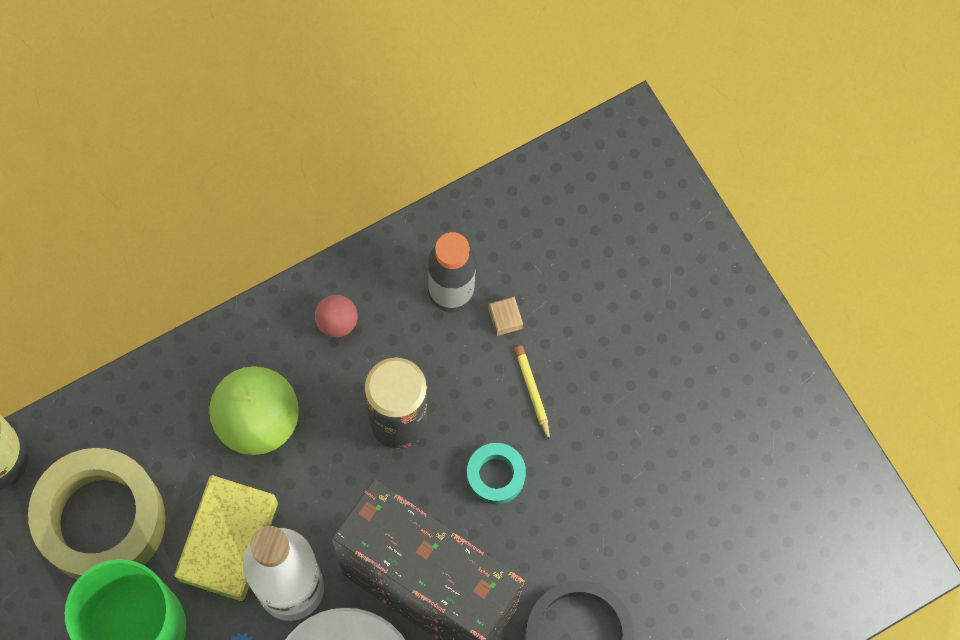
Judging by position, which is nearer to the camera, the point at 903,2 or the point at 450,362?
the point at 450,362

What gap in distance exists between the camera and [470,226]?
1790 millimetres

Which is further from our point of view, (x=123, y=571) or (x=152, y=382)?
(x=152, y=382)

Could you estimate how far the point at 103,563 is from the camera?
1581mm

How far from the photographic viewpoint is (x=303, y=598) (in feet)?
5.208

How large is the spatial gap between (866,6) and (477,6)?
540 millimetres

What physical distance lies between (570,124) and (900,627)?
0.893 meters

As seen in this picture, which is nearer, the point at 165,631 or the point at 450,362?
the point at 165,631

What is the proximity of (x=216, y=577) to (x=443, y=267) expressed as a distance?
0.341 m

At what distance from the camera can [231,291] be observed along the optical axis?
2446mm

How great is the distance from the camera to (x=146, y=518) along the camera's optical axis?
1654 mm

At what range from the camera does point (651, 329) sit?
1.765m

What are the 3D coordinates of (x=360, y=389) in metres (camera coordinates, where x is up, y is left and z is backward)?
(-0.065, 0.112, -1.741)

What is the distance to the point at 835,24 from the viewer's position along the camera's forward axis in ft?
8.451

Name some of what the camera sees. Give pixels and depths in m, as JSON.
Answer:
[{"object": "bottle", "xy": [451, 273], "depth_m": 1.668}, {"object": "ball", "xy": [336, 316], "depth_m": 1.720}]

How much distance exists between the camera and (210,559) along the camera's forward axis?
5.432 ft

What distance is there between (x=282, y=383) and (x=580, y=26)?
1047 mm

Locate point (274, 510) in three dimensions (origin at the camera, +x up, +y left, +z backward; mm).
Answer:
(-173, 187, -1693)
